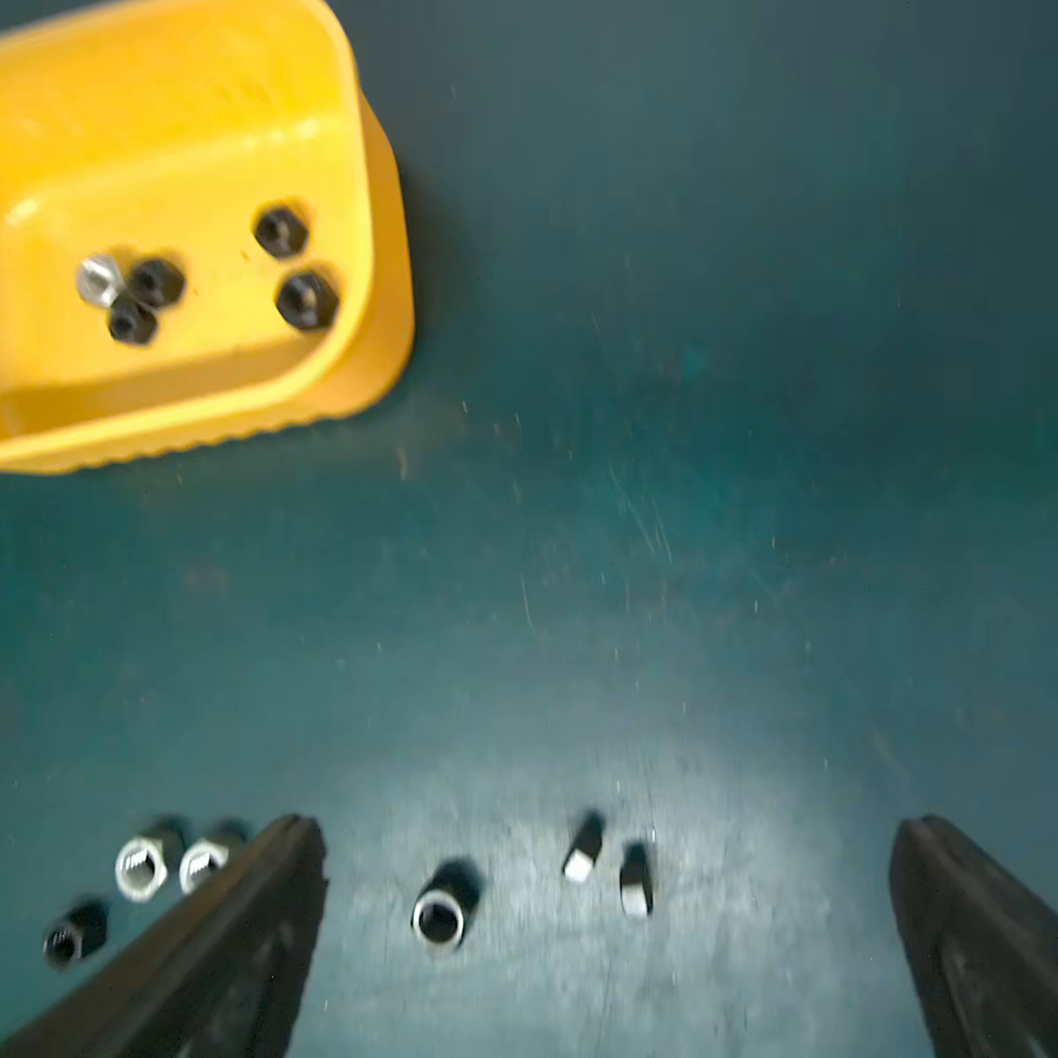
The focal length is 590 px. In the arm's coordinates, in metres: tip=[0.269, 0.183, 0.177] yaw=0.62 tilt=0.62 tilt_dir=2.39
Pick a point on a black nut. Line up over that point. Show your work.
Black nut: pixel (440, 916)
Spot straight below the gripper: (647, 703)
Error right in the image: about -0.088 m
Error up in the image: about -0.085 m
Image right, in the arm's axes = (cos(yaw), sin(yaw)) = (cos(0.62), sin(0.62)) = (0.814, 0.581)
Image up, in the arm's axes = (-sin(yaw), cos(yaw)) = (-0.581, 0.814)
Move = error right * image right + error up * image up = -0.088 * (0.814, 0.581) + (-0.085) * (-0.581, 0.814) = (-0.022, -0.120) m
Target = tip + move = (0.269, 0.183) + (-0.022, -0.120) = (0.247, 0.063) m
Length of the move = sqrt((-0.022)^2 + (-0.120)^2) = 0.122 m
Lined up before moving (within 0.02 m)? 0.122 >= 0.02, so no
